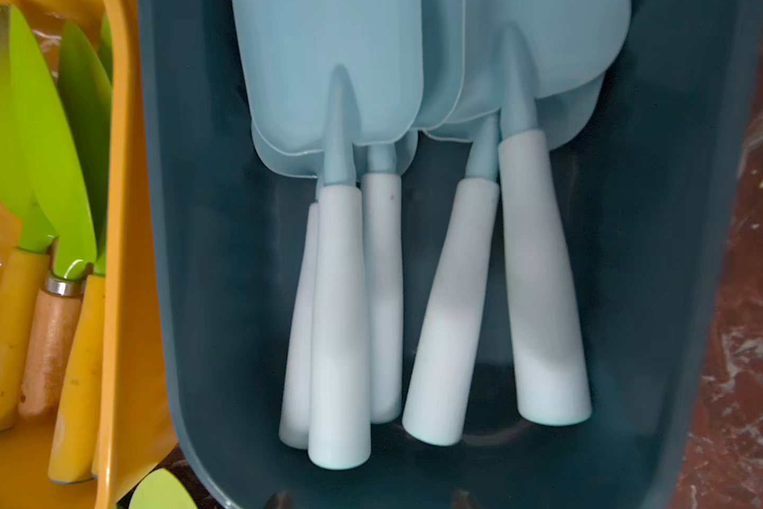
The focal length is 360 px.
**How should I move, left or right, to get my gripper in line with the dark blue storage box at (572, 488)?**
Right

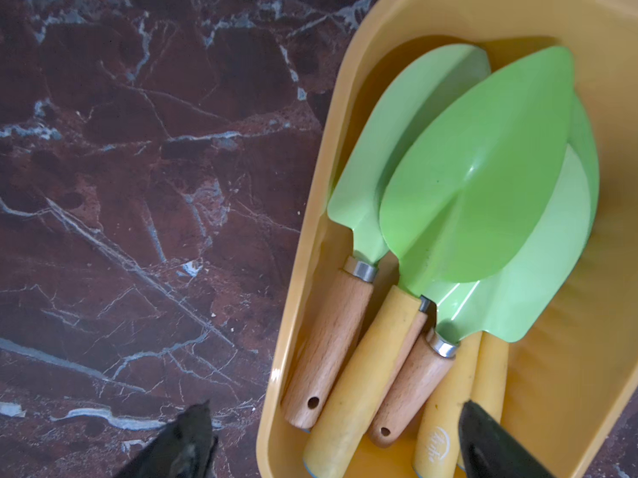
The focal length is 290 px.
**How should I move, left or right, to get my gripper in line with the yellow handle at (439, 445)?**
Right

